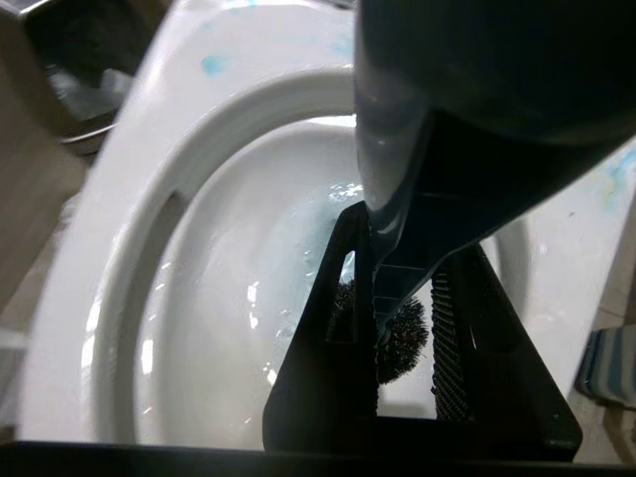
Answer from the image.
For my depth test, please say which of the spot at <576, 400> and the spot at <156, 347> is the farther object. the spot at <576, 400>
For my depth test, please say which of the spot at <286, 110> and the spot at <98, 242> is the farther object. the spot at <286, 110>
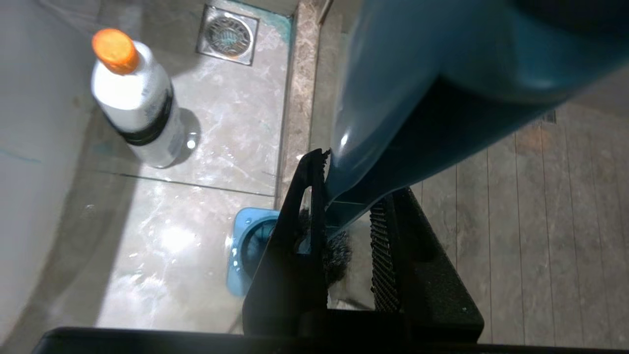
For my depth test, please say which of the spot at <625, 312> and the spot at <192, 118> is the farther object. the spot at <625, 312>
